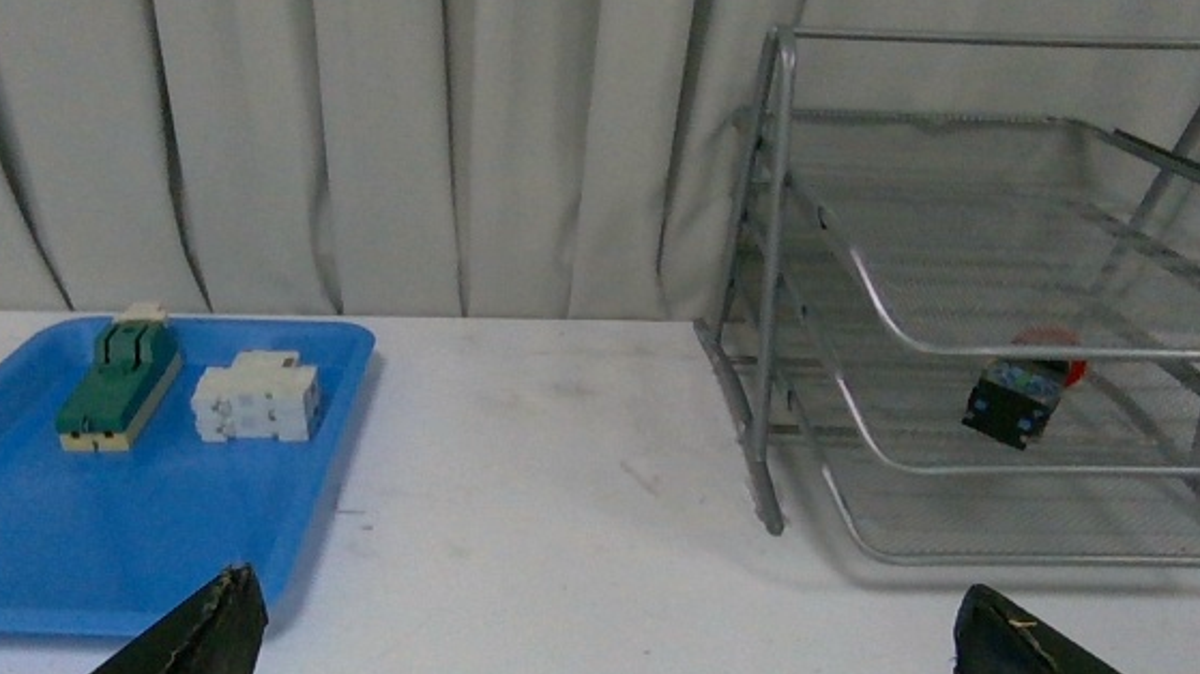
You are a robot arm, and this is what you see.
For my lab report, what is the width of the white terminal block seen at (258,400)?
8.4 cm
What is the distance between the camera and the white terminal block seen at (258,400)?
57.7 cm
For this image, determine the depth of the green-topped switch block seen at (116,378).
60.1 cm
